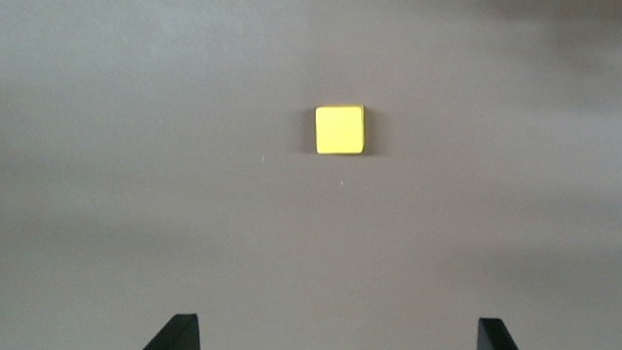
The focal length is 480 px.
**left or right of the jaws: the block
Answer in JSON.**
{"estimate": "left"}

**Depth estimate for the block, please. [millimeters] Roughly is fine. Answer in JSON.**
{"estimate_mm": 509}

